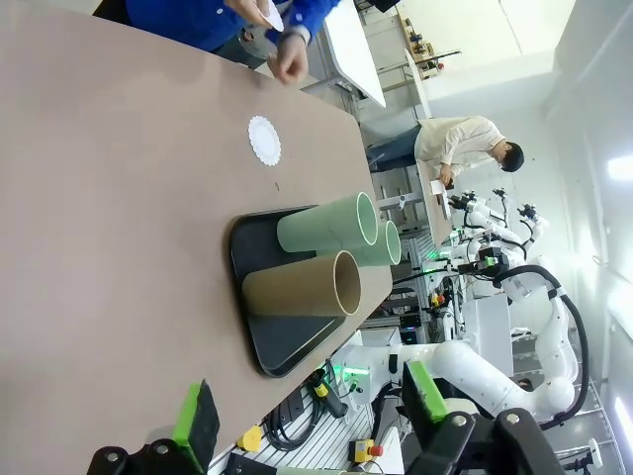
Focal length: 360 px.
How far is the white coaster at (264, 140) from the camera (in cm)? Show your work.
Real size: about 9.8 cm
Edge pixels: (254, 116), (274, 164)
Size in pixels = sqrt((274 - 254)^2 + (164 - 116)^2) = 52 px
Distance = focal length * real size / size in pixels = 360 * 9.8 / 52 = 67.8 cm
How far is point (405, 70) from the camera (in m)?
3.70
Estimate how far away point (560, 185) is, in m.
4.34
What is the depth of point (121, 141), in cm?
37.0
